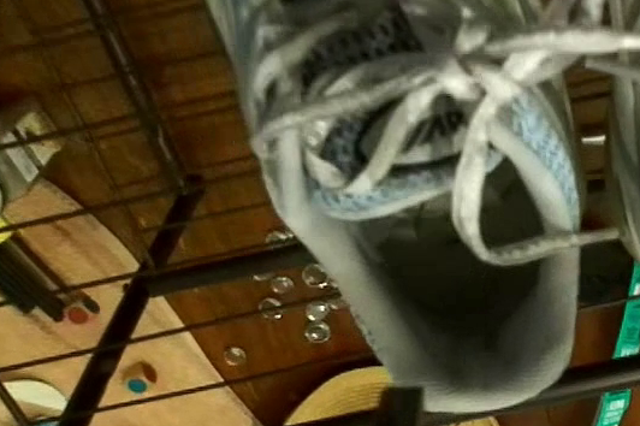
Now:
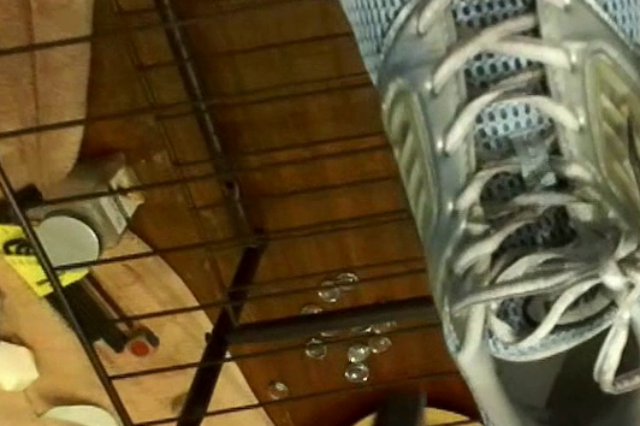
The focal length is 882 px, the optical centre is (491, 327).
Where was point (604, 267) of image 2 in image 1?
[441, 66]
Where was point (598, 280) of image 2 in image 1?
[438, 88]
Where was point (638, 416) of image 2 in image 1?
[547, 303]
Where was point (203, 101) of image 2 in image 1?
[113, 30]
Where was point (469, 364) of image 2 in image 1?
[307, 233]
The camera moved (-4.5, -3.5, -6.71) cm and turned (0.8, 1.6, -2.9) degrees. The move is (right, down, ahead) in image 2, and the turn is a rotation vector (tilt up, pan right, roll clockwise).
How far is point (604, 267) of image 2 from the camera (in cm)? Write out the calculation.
In image 1: (441, 66)
Lens distortion: small
With the camera's turn undone = (441, 66) rotated by (-0.8, -1.6, 2.9) degrees = (429, 76)
Disparity in y = 76 - 267 = -191 px
Pixels from centre = 76 - 327 = -251 px
Depth = (focal length * move down - pixels from centre * move ahead) / disparity = (882 * (-3.5) - (-251) * (-6.71)) / (-191) = (-3087 - 1684.21) / (-191) = -4771.21 / (-191) = 25.0 cm
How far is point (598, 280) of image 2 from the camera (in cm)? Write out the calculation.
In image 1: (438, 88)
Lens distortion: small
With the camera's turn undone = (438, 88) rotated by (-0.8, -1.6, 2.9) degrees = (425, 98)
Disparity in y = 98 - 280 = -182 px
Pixels from centre = 98 - 327 = -229 px
Depth = (focal length * move down - pixels from centre * move ahead) / disparity = (882 * (-3.5) - (-229) * (-6.71)) / (-182) = (-3087 - 1536.59) / (-182) = -4623.59 / (-182) = 25.4 cm
